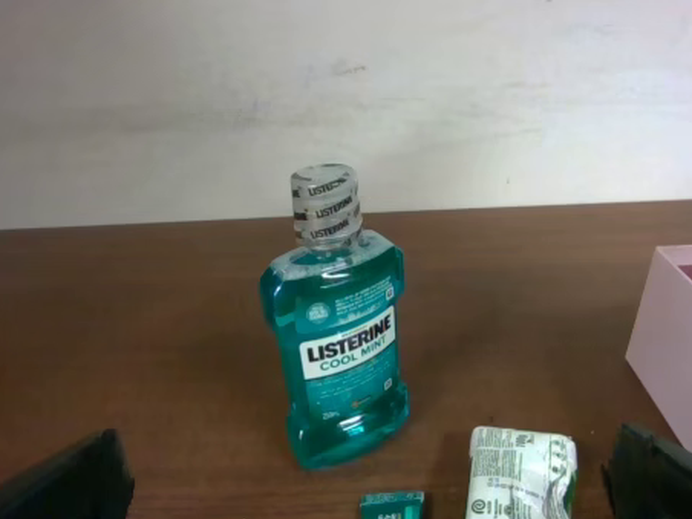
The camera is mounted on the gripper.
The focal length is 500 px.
the teal mouthwash bottle left/right of gripper = left
the teal mouthwash bottle axial distance ahead of gripper (inches) = 5.5
